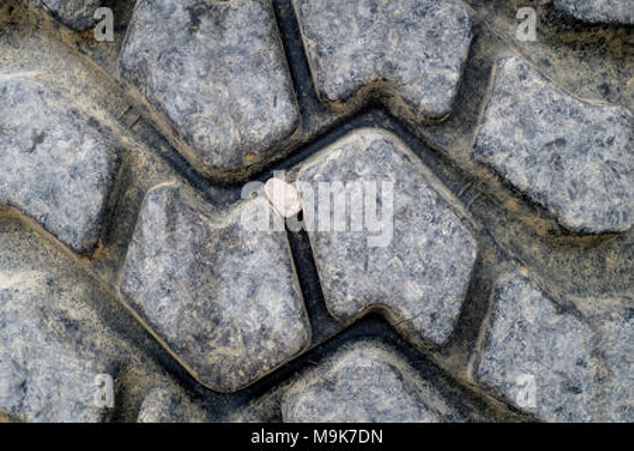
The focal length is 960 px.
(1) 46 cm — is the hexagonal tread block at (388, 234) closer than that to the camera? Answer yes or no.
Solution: Yes
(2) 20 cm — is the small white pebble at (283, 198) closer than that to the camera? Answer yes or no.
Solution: No
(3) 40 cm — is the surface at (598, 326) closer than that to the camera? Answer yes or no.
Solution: Yes
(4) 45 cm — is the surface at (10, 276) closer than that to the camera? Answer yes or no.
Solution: Yes
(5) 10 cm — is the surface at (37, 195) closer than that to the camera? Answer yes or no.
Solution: No
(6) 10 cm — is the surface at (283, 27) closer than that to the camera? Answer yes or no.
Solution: No
